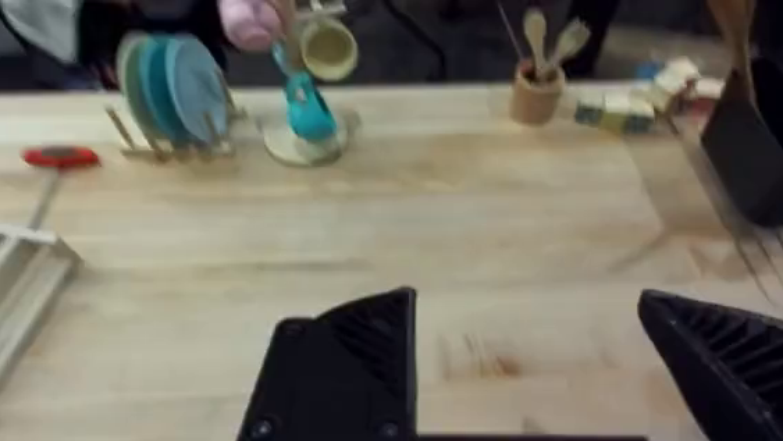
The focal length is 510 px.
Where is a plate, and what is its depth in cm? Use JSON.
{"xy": [192, 70], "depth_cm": 57.0}
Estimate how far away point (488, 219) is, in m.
0.57
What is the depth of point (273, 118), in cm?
65.3
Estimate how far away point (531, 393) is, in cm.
46.3
